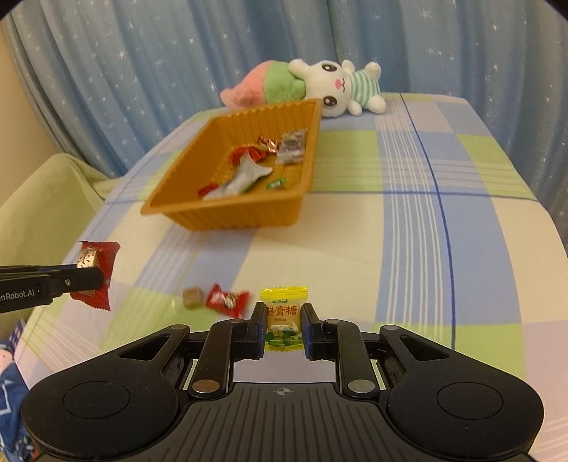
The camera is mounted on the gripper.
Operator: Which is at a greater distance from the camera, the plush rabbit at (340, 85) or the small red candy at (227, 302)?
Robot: plush rabbit
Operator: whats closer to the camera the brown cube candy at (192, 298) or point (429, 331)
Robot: point (429, 331)
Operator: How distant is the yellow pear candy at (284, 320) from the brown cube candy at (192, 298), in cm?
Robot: 15.8
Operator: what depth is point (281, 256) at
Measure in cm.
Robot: 28.6
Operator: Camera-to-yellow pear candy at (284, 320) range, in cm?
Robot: 13.8
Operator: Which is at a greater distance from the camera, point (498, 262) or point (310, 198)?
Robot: point (310, 198)
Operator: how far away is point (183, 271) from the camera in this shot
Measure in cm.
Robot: 30.6
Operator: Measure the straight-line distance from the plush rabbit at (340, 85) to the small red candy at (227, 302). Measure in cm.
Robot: 43.7
